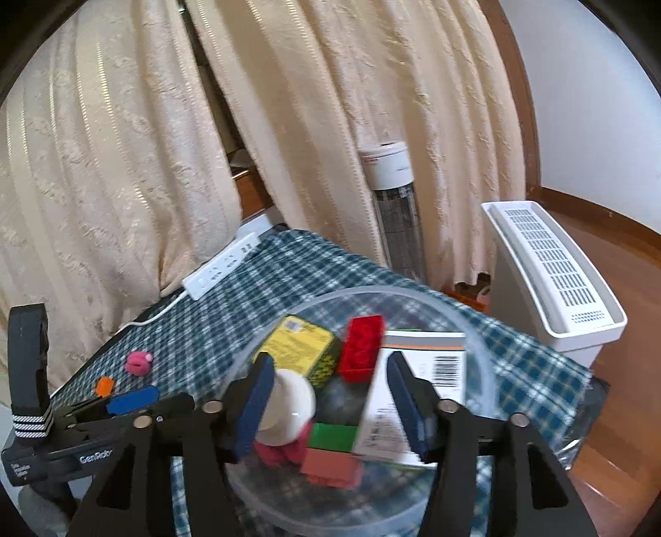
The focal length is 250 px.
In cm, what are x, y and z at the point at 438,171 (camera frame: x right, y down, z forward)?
(32.3, -36.3, 66.4)

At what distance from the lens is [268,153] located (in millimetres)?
501

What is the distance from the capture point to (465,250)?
1038 millimetres

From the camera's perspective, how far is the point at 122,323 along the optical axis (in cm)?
47.9

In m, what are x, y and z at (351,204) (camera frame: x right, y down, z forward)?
(0.042, -0.186, 0.527)

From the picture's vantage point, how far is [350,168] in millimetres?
470

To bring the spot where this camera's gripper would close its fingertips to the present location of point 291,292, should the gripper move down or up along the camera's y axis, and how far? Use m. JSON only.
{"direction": "up", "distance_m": 0.034}

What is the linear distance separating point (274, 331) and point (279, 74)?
491mm

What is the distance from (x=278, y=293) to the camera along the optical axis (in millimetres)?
368

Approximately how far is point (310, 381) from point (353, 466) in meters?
0.082

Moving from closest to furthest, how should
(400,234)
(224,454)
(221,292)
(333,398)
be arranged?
(224,454)
(333,398)
(221,292)
(400,234)

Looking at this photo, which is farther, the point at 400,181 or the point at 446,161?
the point at 446,161

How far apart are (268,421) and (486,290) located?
1.274m

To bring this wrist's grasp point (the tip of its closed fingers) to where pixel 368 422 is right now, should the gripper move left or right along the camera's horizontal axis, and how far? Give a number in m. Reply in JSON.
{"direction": "right", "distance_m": 0.022}

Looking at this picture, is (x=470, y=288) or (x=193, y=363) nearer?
(x=193, y=363)

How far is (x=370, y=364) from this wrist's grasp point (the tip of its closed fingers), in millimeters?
78

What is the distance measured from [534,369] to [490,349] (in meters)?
0.046

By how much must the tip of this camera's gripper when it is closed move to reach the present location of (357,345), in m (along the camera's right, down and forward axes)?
(0.021, 0.011, 0.089)

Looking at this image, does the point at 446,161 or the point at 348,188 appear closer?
the point at 348,188

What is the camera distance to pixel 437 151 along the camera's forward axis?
0.628 m

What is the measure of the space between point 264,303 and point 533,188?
7.679 ft

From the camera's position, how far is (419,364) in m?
0.167

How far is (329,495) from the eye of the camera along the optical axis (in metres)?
0.140

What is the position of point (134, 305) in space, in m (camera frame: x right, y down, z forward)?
(-0.464, 0.034, 0.467)

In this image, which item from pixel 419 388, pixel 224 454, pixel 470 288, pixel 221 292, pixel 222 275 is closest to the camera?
pixel 224 454

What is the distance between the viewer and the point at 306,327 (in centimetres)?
22.8

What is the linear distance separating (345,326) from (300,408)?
11.9cm
